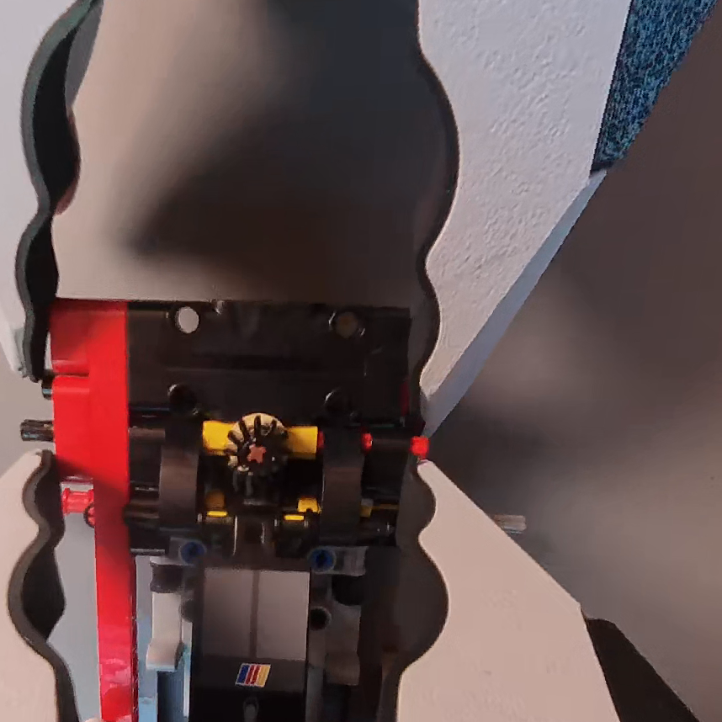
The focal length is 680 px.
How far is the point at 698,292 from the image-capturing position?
0.20m

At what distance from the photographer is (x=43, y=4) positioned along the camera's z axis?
0.317 feet

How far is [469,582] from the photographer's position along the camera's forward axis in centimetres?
9.7

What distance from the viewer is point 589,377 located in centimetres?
19.5

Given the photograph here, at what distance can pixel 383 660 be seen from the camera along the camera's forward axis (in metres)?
0.17

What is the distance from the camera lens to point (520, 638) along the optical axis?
8.6 centimetres
